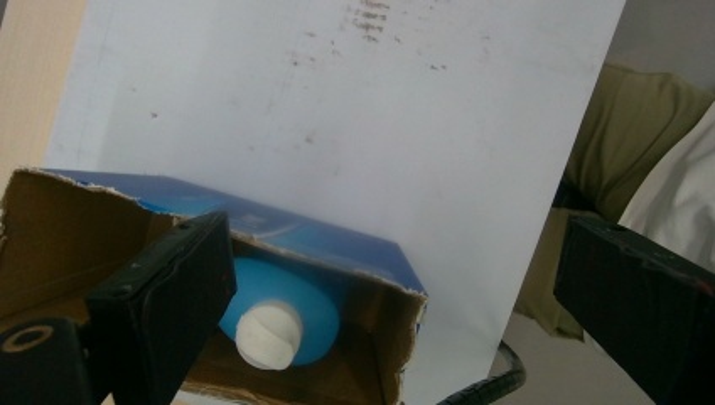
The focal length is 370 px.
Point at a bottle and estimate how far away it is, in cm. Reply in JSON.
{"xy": [279, 323], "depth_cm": 18.1}
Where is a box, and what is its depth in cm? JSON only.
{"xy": [83, 216], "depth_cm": 26.9}
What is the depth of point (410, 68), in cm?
36.4
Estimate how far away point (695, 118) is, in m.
0.458
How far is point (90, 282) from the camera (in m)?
0.294
